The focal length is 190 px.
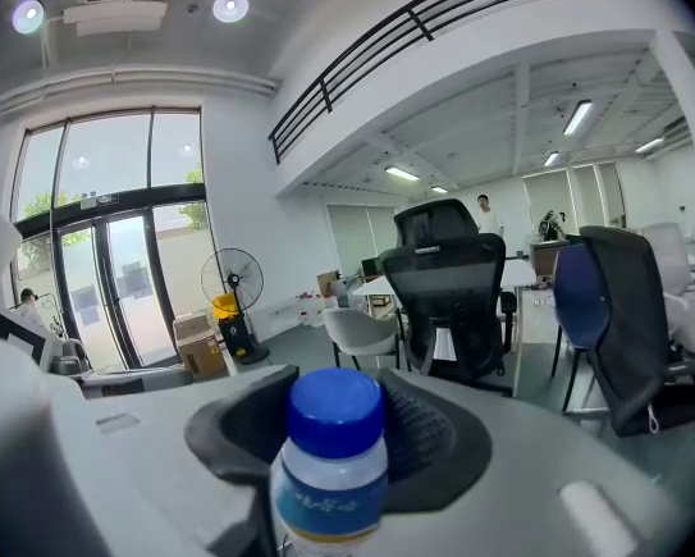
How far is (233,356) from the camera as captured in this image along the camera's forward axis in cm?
243.9

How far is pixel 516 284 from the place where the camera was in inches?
31.70

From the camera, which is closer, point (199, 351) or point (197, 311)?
point (199, 351)

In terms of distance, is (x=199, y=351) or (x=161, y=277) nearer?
(x=199, y=351)

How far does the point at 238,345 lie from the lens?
247.7 cm

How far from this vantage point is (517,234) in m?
4.857

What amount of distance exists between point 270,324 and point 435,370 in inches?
110.09

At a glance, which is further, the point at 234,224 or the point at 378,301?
the point at 378,301

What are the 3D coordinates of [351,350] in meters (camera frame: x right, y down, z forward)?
(0.028, 0.479, 1.251)

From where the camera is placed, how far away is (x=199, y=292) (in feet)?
8.754

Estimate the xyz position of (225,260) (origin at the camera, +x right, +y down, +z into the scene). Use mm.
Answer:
(-1855, -269, 2642)

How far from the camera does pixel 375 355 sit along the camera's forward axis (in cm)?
119.1

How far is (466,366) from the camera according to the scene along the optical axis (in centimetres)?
75.1

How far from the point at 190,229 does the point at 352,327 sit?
3.259m

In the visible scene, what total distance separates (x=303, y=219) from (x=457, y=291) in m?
3.606

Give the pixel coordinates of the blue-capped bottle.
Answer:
(335, 459)

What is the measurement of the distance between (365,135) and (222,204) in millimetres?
2436

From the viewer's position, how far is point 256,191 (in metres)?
3.114
